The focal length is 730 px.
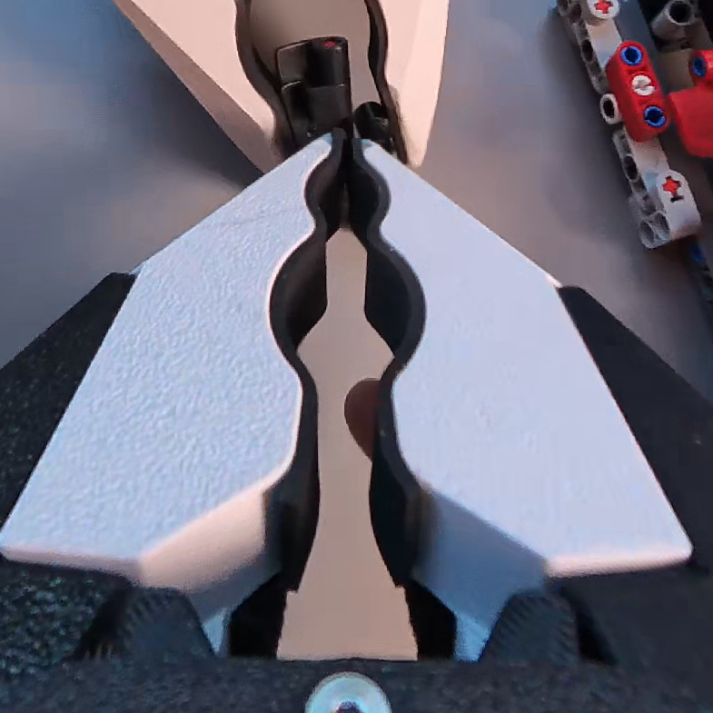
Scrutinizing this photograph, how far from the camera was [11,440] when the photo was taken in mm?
77

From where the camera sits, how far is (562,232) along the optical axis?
0.590 ft

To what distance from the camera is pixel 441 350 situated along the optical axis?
3.41 inches

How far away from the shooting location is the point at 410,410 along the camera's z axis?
80mm

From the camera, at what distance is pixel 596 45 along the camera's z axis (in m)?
0.17

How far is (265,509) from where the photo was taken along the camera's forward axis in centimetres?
7.3

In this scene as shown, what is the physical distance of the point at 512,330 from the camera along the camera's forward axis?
0.09 metres

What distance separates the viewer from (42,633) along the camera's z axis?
6.4 centimetres
